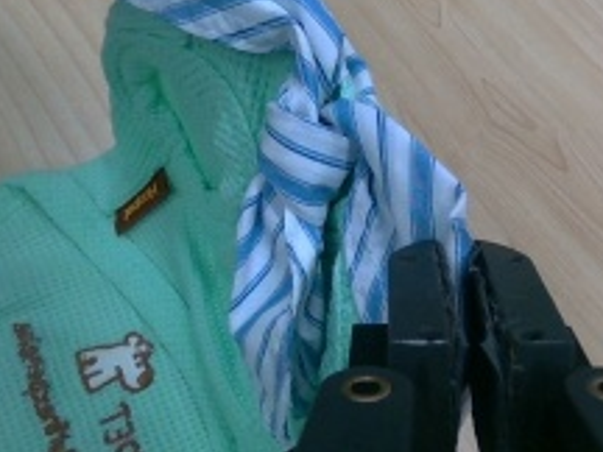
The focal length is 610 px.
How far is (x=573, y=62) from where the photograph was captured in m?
0.298

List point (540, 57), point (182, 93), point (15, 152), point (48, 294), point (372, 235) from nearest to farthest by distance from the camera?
point (372, 235)
point (182, 93)
point (48, 294)
point (15, 152)
point (540, 57)

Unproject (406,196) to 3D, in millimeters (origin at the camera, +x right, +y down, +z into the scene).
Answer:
(16, -5, 93)

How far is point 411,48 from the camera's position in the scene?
0.972 feet

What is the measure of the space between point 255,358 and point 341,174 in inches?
1.33

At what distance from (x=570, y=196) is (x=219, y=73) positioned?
7.43 inches

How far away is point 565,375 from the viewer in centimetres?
6.8

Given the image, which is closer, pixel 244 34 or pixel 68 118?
pixel 244 34

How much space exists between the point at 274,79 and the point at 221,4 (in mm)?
16

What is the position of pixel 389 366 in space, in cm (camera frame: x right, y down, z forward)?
(1.1, 1.7, 7.3)

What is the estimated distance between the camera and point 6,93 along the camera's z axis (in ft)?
0.884

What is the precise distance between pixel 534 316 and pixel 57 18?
0.275 m

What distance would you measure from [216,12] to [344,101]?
31 mm

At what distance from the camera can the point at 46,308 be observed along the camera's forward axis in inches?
8.64

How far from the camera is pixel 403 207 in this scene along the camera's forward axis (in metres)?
0.093

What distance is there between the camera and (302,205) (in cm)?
10.2

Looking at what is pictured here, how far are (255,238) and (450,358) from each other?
4.5 cm

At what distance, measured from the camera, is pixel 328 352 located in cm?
10.3

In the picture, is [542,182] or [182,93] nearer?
[182,93]

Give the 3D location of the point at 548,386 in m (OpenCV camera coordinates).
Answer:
(0.030, 0.019, 0.069)

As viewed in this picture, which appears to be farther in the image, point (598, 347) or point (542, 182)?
point (542, 182)

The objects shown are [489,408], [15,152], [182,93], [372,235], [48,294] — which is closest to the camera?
[489,408]

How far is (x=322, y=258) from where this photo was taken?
10.6cm
